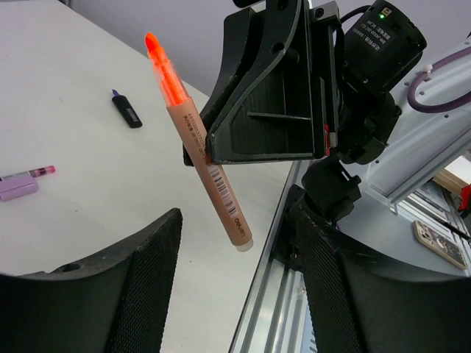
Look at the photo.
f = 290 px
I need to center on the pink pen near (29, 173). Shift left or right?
Left
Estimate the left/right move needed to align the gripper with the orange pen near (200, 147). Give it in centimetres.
1.5 cm left
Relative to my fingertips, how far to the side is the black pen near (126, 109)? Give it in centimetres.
20.3 cm left
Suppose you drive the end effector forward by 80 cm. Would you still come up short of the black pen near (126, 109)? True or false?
False
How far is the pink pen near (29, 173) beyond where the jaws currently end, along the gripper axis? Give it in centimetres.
About 15.5 cm
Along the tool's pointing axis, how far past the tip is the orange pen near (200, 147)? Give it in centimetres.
About 0.6 cm
